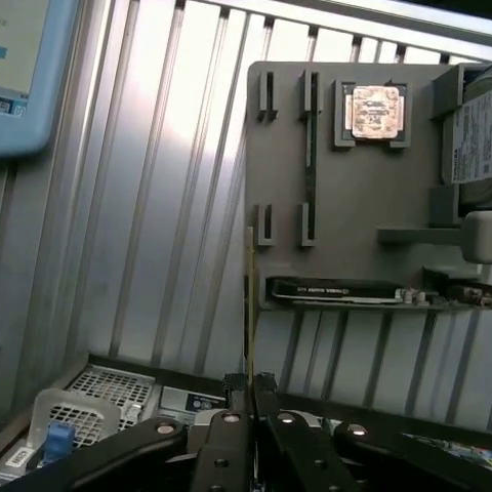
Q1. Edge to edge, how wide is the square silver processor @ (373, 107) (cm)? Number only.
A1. 4.8

